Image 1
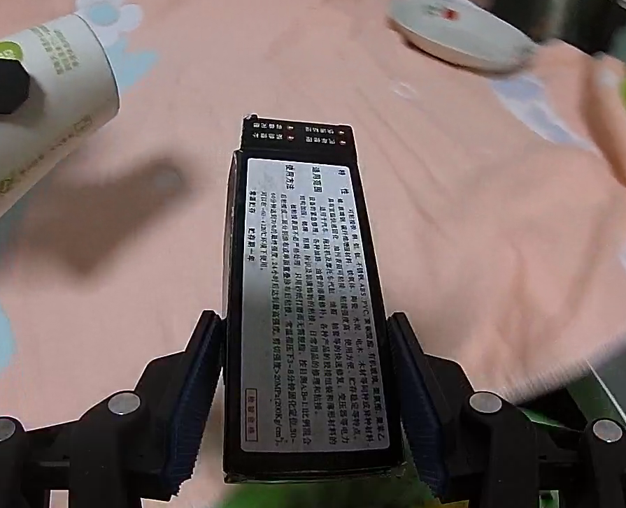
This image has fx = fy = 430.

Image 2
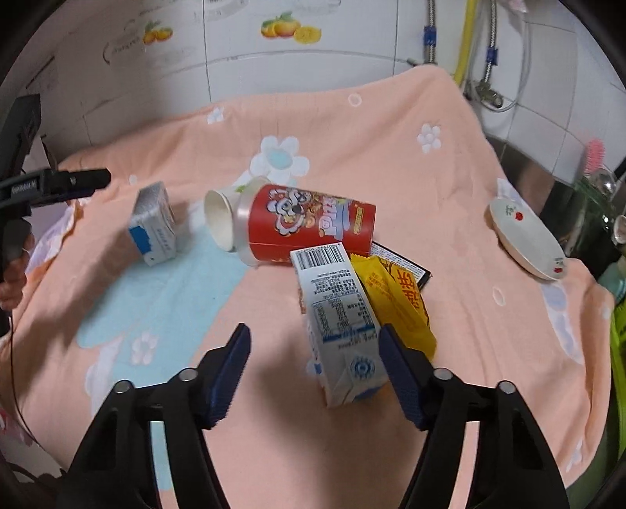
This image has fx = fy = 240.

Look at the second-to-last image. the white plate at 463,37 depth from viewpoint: 452mm.
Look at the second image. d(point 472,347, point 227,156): 438mm.
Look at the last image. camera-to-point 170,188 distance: 371mm.
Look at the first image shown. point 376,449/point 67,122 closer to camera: Point 376,449.
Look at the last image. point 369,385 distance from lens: 120mm.
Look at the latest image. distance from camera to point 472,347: 179mm.
